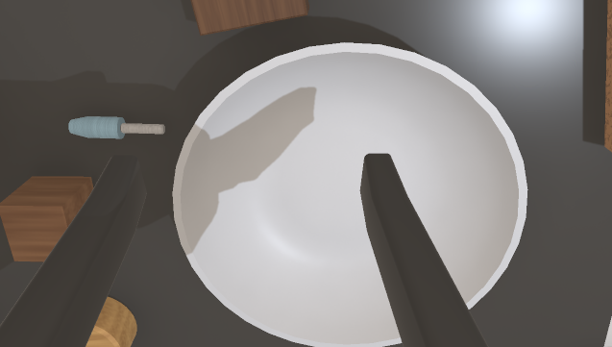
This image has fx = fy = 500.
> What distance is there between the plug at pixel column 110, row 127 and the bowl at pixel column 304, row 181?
About 8.2 cm
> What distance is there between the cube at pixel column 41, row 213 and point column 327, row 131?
About 11.9 cm
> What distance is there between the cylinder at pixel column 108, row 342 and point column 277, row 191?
About 10.9 cm
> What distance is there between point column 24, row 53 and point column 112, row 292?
About 12.1 cm
